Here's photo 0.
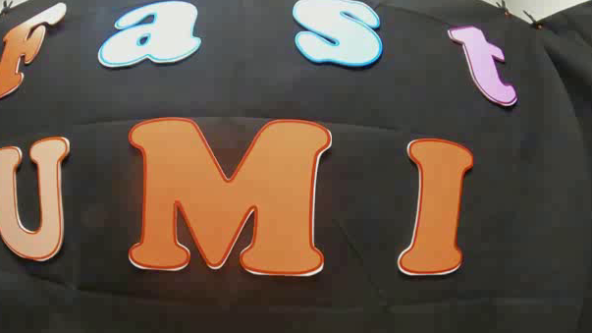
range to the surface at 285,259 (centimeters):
51
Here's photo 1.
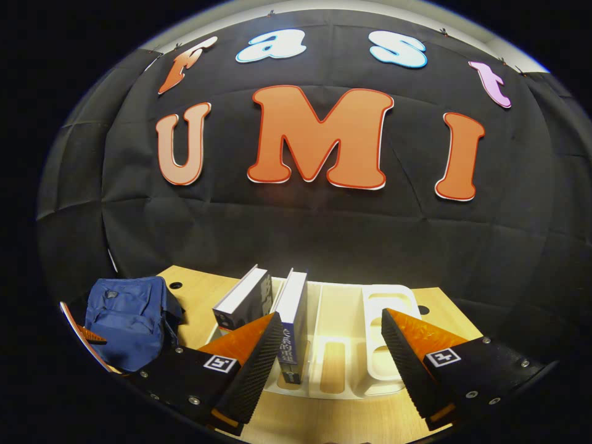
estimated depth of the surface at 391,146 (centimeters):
40
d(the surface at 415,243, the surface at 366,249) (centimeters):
14
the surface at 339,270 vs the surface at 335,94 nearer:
surface at 335,94
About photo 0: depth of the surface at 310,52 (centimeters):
60
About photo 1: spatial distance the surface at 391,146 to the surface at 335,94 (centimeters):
20
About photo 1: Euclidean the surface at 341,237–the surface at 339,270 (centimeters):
13
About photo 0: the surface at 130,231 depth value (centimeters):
51
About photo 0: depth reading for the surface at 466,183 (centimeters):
57
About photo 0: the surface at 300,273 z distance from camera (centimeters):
51
